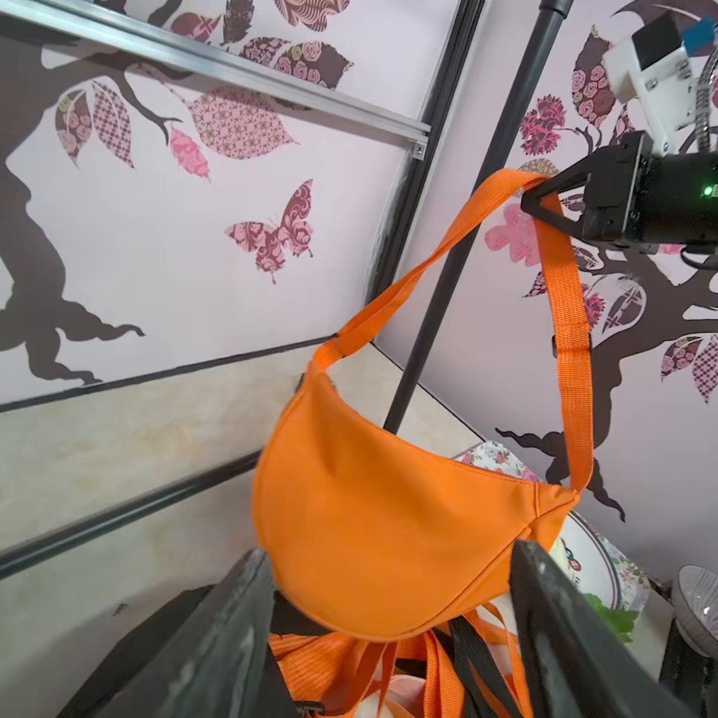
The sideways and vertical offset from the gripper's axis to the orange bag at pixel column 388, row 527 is 0.2 cm to the right and 17.6 cm down.
